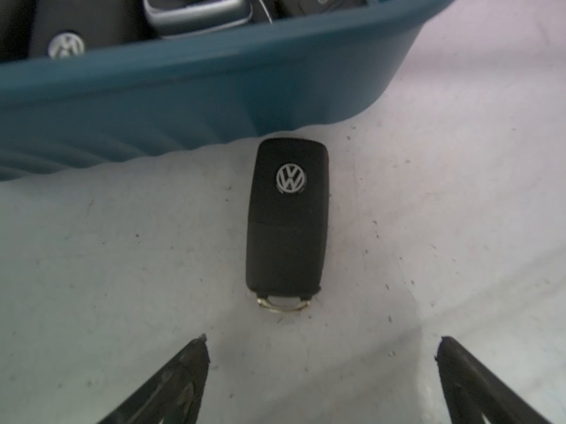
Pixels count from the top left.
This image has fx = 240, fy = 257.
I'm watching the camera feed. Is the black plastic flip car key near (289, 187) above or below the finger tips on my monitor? above
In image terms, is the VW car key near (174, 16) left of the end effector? yep
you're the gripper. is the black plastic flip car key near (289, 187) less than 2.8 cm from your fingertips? nope
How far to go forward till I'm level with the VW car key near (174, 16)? about 42 mm
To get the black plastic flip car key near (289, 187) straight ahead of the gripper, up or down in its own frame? up
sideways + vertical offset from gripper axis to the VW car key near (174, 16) 48 mm to the left / 108 mm up
